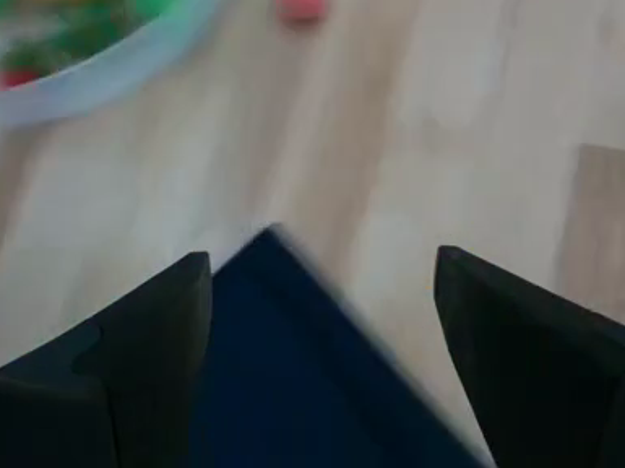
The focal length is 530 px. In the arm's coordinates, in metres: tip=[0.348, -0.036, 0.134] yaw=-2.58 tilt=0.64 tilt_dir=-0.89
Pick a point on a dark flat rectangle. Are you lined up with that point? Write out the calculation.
Dark flat rectangle: at (299, 355)
Going straight down, the gripper lands at: (322, 307)
Gap right in the picture ≈ -0.011 m
Gap up in the picture ≈ -0.021 m
Picture right, in the arm's axes = (cos(yaw), sin(yaw)) = (cos(-2.58), sin(-2.58)) = (-0.846, -0.533)
Picture up, in the arm's axes = (-sin(yaw), cos(yaw)) = (0.533, -0.846)
Move = gap right × picture right + gap up × picture up = -0.011 × (-0.846, -0.533) + (-0.021) × (0.533, -0.846) = (-0.002, 0.024) m
New position = tip + move = (0.348, -0.036) + (-0.002, 0.024) = (0.346, -0.012) m
Length of the move = √((-0.002)² + 0.024²) = 0.024 m
Lined up (within 0.02 m)? 0.024 ≥ 0.02, so no
